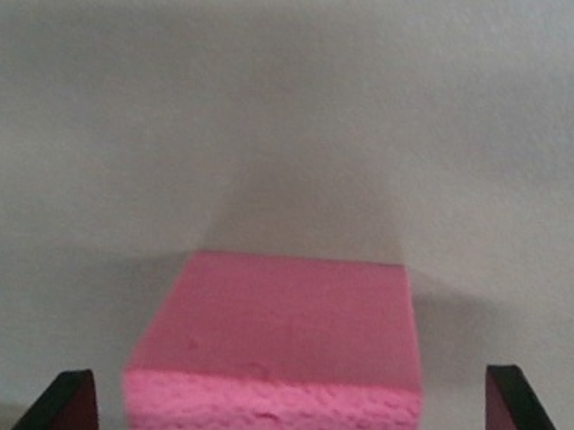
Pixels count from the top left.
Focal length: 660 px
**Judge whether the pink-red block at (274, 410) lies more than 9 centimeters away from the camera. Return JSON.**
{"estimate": true}

